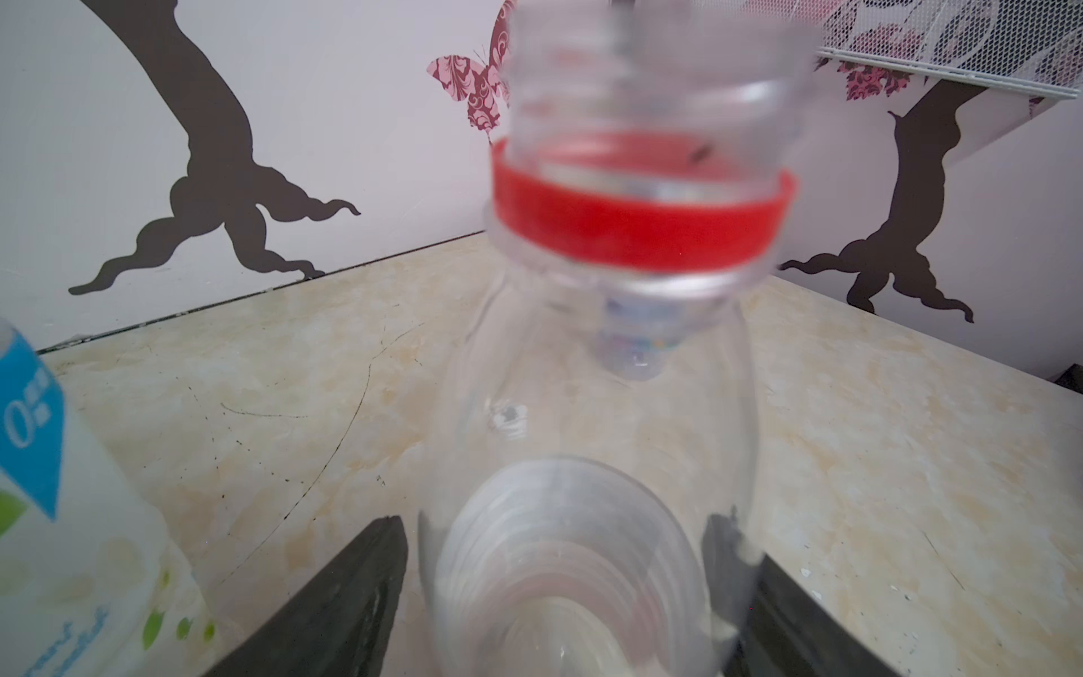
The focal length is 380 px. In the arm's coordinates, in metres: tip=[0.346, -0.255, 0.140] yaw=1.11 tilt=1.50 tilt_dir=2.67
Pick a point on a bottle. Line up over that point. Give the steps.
Bottle: pixel (103, 610)
Where the gripper would land: below the picture
Gap right in the picture ≈ -0.098 m
Gap up in the picture ≈ -0.013 m (measured parallel to the ground, though from here the point appears above the landing spot)
Picture right, in the arm's axes = (cos(yaw), sin(yaw)) = (cos(1.11), sin(1.11)) = (0.445, 0.896)
Picture up, in the arm's axes = (-sin(yaw), cos(yaw)) = (-0.896, 0.445)
Move = gap right × picture right + gap up × picture up = -0.098 × (0.445, 0.896) + (-0.013) × (-0.896, 0.445) = (-0.032, -0.094) m
New position = tip + move = (0.346, -0.255) + (-0.032, -0.094) = (0.314, -0.349) m
Length of the move = √((-0.032)² + (-0.094)²) = 0.099 m
Lined up already (within 0.02 m)? 0.099 ≥ 0.02, so no
